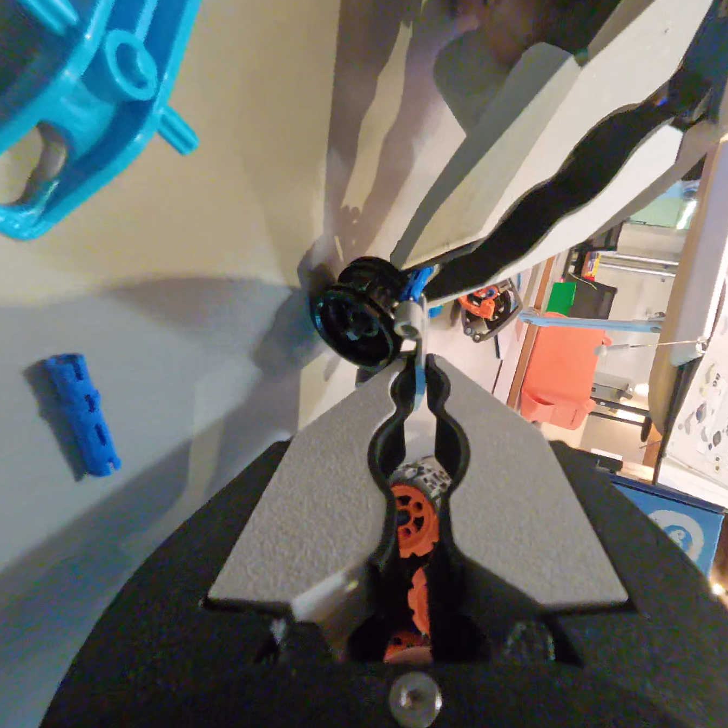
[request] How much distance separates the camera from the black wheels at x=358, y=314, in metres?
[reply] 0.132 metres
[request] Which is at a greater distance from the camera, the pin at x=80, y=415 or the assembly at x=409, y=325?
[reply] The assembly
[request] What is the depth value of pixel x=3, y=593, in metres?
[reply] 0.081 metres
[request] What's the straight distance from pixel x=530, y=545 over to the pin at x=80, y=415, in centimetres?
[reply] 8.0 centimetres
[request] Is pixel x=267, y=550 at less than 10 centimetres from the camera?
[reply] Yes
